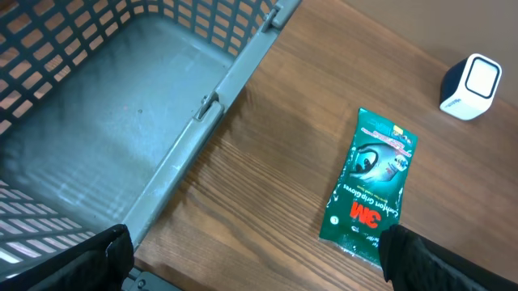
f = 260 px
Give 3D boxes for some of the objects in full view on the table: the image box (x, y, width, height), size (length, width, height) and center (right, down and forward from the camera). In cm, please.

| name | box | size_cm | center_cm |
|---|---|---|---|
| green glove package | [320, 108, 98, 158] | [27.4, 13.0, 2.6] | [21.1, 6.9, 49.3] |

